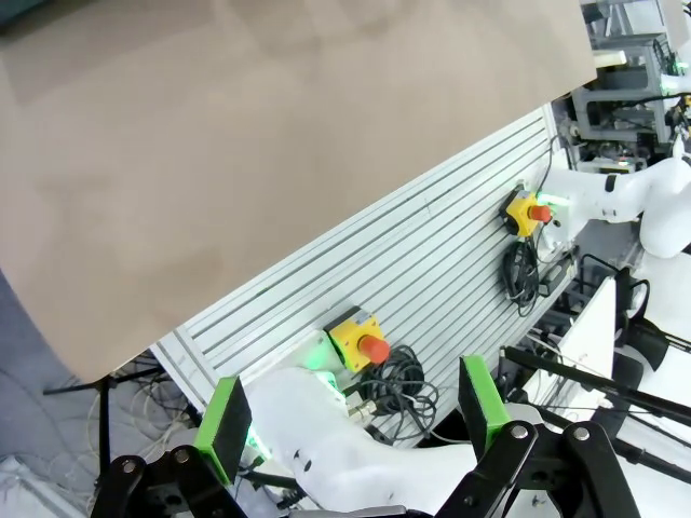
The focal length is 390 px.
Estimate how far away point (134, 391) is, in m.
1.208
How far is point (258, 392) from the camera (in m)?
0.579
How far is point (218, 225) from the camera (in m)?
0.386
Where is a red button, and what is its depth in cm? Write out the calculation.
Position in the image: (375, 348)
Edge pixels: (358, 341), (387, 356)
Apparent span = √((387 - 358)² + (356 - 341)²) = 33 px
Physical span ≈ 5.1 cm
Distance from the camera = focal length × physical span / apparent span = 390 × 5.1 / 33 = 60.3 cm
